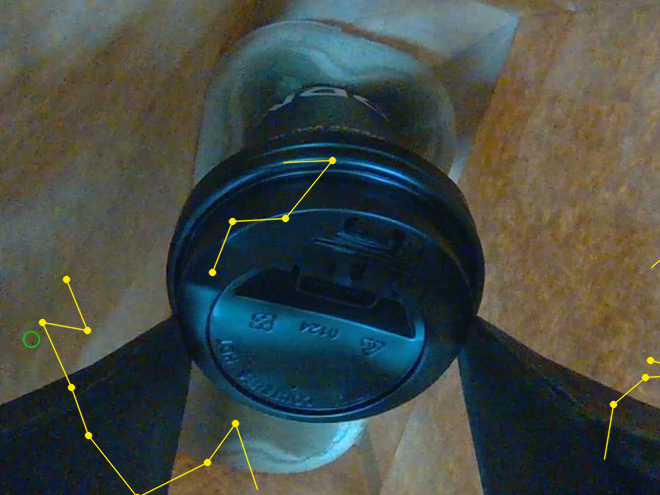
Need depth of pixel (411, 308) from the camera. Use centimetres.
It's 12.2cm away.
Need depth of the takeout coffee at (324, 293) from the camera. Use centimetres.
Somewhere near 12.2cm.
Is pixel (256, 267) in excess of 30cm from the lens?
No.
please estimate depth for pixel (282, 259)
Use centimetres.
Estimated at 11.7cm.
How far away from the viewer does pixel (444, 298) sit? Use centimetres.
Approximately 12.1cm.
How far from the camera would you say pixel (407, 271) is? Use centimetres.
Roughly 11.8cm from the viewpoint.
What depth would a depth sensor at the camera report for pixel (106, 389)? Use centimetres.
Looks like 9.1cm.
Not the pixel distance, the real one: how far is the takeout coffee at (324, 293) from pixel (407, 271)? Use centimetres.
Roughly 2.0cm.
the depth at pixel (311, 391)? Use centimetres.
I'd estimate 13.5cm.
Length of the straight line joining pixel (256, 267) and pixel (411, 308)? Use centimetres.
3.7cm or so.
